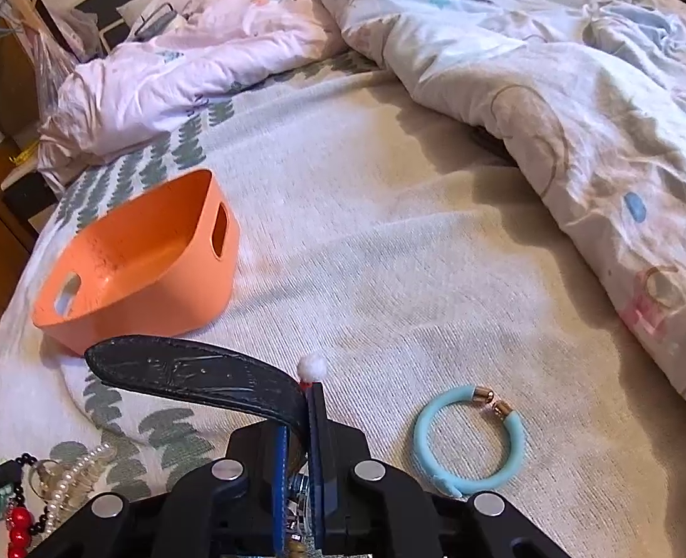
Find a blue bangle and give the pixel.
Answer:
(468, 438)

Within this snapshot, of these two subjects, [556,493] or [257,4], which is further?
[257,4]

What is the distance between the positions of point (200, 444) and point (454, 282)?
7.79 inches

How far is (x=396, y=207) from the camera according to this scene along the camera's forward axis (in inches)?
12.70

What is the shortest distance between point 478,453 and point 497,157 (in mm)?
272

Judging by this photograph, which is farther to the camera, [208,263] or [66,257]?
[66,257]

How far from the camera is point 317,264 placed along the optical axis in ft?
0.97

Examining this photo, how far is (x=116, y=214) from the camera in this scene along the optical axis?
0.35 m

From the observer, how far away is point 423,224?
11.62 inches

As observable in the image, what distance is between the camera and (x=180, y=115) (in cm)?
61.6

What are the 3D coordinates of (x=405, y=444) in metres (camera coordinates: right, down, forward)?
(0.037, 0.090, 0.200)

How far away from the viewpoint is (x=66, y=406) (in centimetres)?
27.0

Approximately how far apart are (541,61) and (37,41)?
130.0cm

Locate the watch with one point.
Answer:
(202, 372)

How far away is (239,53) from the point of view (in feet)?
2.02

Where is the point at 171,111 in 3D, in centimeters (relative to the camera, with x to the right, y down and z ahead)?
(-29.7, -30.5, 59.9)

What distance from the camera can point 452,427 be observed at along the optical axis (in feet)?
0.66

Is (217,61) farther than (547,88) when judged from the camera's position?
Yes

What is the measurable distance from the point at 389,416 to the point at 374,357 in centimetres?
3.6
